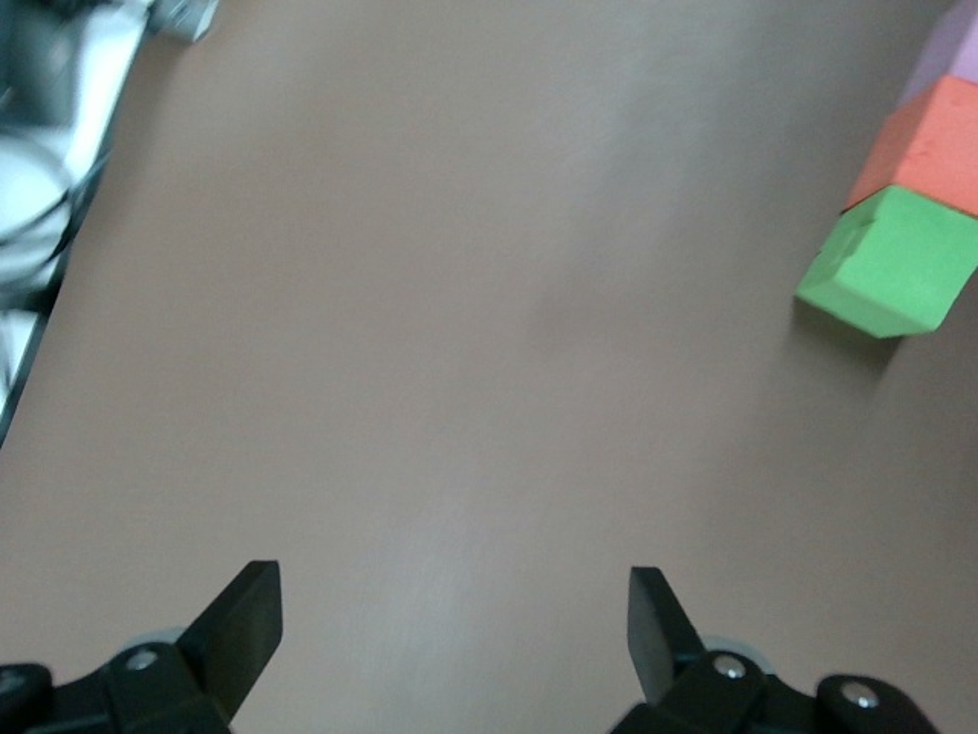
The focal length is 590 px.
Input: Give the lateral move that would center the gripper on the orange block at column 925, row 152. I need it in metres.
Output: 0.242 m right
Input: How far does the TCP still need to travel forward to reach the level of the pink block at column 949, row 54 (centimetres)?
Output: about 18.2 cm
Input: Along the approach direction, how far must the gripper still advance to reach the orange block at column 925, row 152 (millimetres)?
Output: about 167 mm
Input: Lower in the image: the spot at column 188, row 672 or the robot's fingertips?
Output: the spot at column 188, row 672
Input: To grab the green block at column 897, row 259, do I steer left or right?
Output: right
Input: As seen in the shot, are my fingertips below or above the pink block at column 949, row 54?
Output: below
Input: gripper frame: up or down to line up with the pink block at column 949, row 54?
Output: up
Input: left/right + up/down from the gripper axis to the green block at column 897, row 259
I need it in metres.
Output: 0.227 m right / 0.110 m up
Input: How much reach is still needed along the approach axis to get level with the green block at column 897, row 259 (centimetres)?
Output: about 16.2 cm
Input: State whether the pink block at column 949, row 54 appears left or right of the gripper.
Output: right
